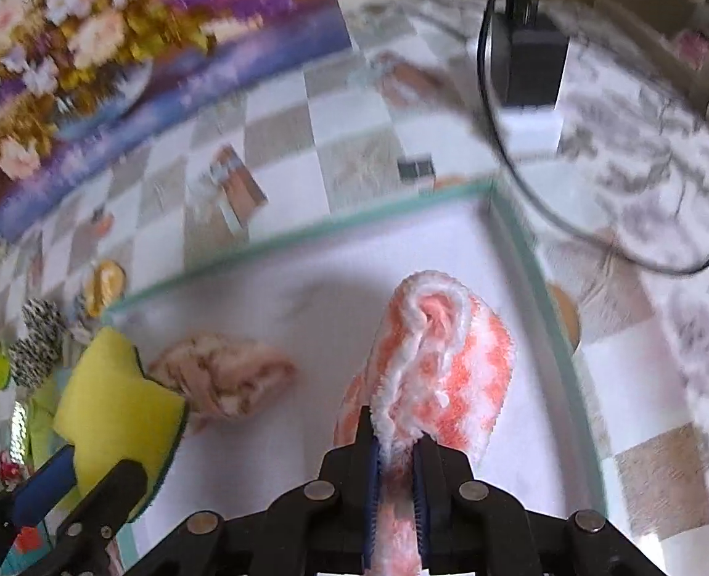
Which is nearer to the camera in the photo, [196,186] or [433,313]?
[433,313]

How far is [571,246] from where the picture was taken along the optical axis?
0.695ft

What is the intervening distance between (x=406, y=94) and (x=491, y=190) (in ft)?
0.461

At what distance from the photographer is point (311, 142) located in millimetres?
292

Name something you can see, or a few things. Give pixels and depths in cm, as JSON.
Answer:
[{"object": "tray", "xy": [524, 258], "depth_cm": 19.4}, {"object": "orange-and-white striped cloth", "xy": [435, 364], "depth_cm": 9.8}, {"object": "charger", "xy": [530, 62], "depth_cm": 18.3}, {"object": "crumpled beige cloth", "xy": [224, 370], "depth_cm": 20.3}, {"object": "sponge", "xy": [114, 406], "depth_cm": 14.6}]

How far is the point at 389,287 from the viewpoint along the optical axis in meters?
0.227

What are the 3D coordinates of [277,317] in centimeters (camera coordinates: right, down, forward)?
(-5.0, 1.9, 23.8)

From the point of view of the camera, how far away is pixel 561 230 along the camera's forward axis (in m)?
0.217

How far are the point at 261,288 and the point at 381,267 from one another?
8.2cm

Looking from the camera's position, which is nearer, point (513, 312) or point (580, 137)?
point (513, 312)

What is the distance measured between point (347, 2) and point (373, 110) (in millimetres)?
229

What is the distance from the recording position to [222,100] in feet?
1.191

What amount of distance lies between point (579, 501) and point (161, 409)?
215mm

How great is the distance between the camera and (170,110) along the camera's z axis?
363mm

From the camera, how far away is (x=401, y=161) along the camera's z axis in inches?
10.40

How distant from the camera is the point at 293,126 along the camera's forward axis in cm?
30.6

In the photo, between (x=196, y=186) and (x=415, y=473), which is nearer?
(x=415, y=473)

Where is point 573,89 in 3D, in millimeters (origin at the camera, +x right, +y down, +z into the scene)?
(187, -182, 261)
